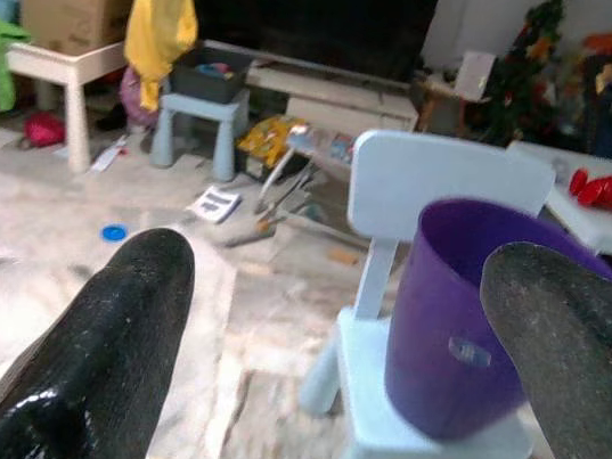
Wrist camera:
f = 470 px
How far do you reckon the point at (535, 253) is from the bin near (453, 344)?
Approximately 51.6 centimetres.
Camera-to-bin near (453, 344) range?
57.0 centimetres or so.
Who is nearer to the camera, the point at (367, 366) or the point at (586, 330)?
The point at (586, 330).
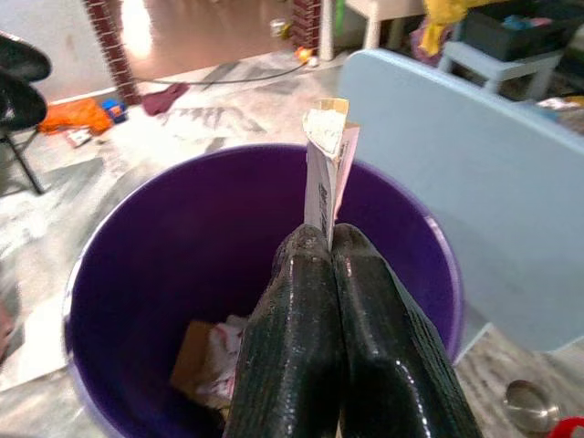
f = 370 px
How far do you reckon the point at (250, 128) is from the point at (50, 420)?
Approximately 110.9 centimetres.
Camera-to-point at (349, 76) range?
44.6 centimetres or so.
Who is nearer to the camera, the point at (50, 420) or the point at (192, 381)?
The point at (192, 381).
